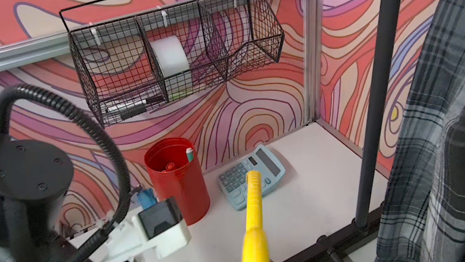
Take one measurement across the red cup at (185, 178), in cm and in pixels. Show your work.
Real size: about 9.8 cm
Edges: (154, 188), (202, 174)
Size in pixels = sqrt((202 - 154)^2 + (188 - 174)^2) = 50 px
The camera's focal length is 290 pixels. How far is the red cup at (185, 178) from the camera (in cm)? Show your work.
Distance = focal length * real size / size in pixels = 290 * 9.8 / 50 = 56.8 cm
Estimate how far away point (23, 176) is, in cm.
22.9
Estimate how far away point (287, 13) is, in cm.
74.3
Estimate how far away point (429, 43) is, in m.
0.321
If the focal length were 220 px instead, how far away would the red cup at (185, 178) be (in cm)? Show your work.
Distance = focal length * real size / size in pixels = 220 * 9.8 / 50 = 43.1 cm
